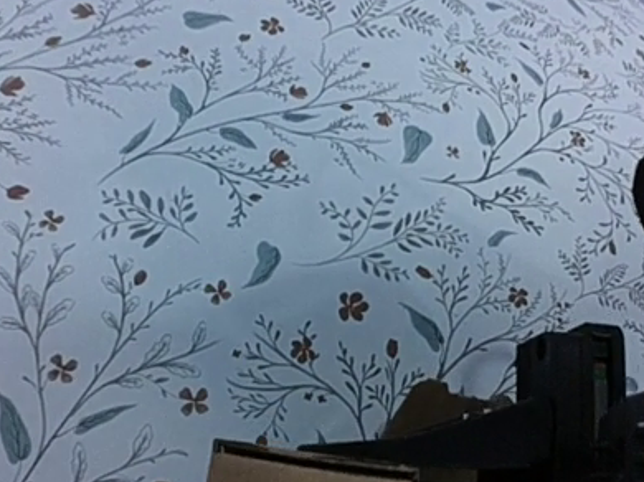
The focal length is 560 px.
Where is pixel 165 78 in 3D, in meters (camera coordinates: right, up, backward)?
(-0.093, 0.097, -0.319)

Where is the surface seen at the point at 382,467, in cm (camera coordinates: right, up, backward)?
(1.5, -5.6, -13.1)

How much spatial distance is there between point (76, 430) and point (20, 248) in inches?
3.67

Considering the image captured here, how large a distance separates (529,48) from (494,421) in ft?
1.245

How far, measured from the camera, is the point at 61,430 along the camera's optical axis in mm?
220

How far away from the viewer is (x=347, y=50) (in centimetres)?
37.1

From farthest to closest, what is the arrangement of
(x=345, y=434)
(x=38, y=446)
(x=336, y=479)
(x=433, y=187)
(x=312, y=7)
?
(x=312, y=7) > (x=433, y=187) > (x=345, y=434) > (x=38, y=446) > (x=336, y=479)

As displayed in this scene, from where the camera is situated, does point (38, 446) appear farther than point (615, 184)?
No

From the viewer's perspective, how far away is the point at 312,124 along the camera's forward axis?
0.332 m

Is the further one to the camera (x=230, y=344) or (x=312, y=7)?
(x=312, y=7)

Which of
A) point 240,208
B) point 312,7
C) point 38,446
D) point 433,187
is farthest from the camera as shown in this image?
point 312,7

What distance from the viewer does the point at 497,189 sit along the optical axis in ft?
1.153

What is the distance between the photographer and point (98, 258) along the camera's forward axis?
0.260 meters

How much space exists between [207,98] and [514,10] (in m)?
0.304

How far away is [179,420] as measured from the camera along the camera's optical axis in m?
0.237

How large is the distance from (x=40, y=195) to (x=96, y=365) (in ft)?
0.311

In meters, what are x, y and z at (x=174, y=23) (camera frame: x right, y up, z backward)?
(-0.097, 0.142, -0.341)

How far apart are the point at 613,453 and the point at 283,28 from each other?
1.091 ft

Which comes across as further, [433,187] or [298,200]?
[433,187]

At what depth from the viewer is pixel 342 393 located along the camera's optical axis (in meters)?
0.263

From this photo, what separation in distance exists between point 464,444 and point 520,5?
445mm

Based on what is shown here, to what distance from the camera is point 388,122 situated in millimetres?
350

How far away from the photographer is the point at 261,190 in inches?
11.86
